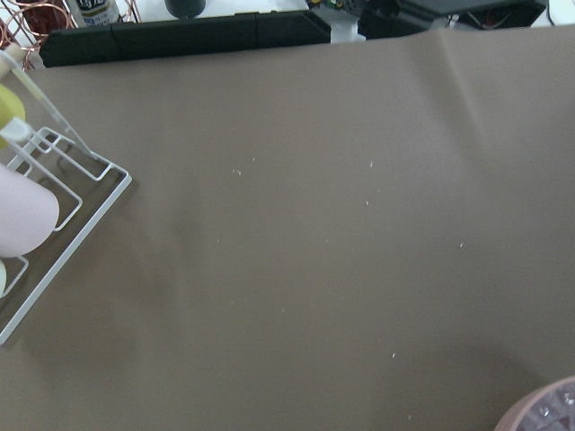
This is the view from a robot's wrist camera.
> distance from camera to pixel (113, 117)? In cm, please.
Around 53.6 centimeters.
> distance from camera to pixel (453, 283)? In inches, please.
About 18.5 inches from the camera.
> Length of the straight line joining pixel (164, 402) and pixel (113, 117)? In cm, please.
I'd say 35.1 centimeters.
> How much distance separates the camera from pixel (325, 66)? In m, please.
0.579 meters from the camera.
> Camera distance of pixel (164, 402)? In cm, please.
41.3 centimeters from the camera.
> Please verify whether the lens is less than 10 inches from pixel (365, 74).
no
